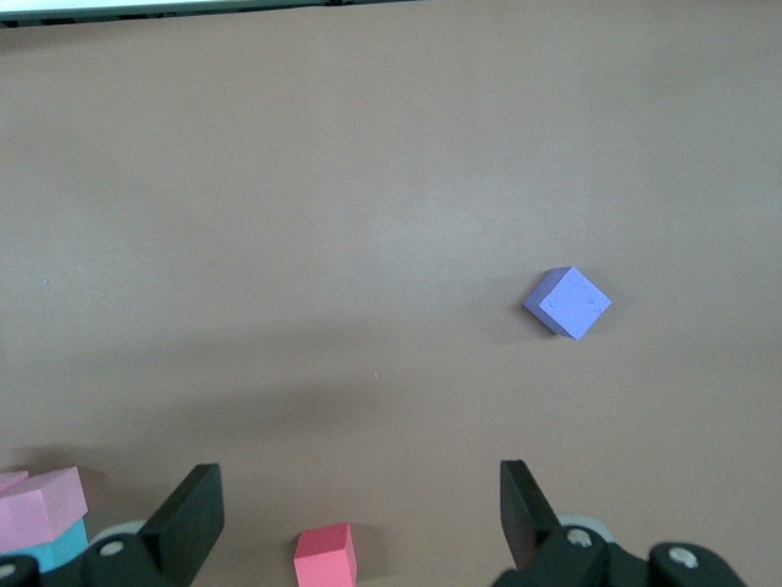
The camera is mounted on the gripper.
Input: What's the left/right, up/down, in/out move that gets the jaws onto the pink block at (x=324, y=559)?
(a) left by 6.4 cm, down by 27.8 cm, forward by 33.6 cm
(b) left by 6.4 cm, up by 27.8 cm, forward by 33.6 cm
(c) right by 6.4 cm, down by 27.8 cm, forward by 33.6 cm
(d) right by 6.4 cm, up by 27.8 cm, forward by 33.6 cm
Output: a
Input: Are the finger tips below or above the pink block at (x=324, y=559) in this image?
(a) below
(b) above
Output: b
